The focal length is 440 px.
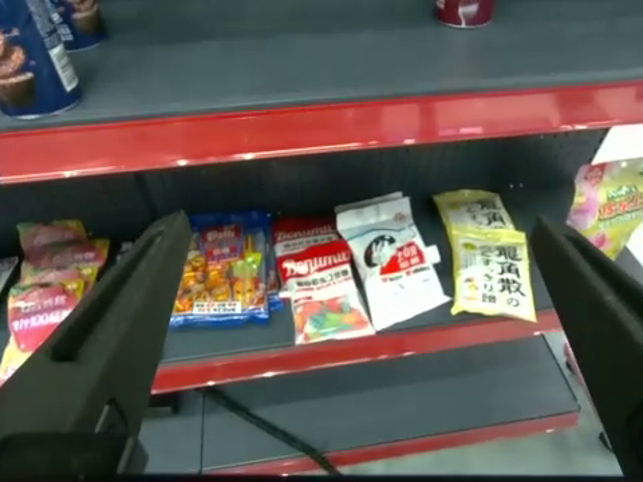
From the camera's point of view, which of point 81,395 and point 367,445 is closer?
point 81,395

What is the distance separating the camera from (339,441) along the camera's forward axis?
943mm

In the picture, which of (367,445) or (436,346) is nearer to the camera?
(436,346)

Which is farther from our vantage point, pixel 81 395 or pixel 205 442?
pixel 205 442

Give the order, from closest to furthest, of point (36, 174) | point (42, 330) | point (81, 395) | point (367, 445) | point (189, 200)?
point (81, 395), point (36, 174), point (42, 330), point (189, 200), point (367, 445)

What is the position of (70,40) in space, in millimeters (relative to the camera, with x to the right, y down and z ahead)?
(-252, -201, 446)

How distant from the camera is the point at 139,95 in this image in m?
0.385

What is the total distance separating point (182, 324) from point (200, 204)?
23.4 centimetres

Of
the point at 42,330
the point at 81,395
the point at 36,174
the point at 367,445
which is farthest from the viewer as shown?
the point at 367,445

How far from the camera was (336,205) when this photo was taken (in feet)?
2.819

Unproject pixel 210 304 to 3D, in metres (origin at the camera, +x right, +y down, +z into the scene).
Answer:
(-0.170, 0.099, 0.678)

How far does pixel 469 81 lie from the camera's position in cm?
39.0

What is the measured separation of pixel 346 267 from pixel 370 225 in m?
0.099

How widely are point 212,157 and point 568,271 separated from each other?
1.059 ft

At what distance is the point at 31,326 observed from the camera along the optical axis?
0.658 m

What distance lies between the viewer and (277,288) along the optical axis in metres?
0.724

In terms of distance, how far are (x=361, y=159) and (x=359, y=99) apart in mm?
416

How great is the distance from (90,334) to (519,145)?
2.844ft

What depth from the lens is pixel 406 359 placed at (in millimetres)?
1060

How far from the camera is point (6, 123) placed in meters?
0.356

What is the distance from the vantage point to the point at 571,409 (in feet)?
3.241

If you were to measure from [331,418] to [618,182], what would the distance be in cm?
72.2

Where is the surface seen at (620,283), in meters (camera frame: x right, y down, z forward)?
(0.067, 0.010, 0.097)
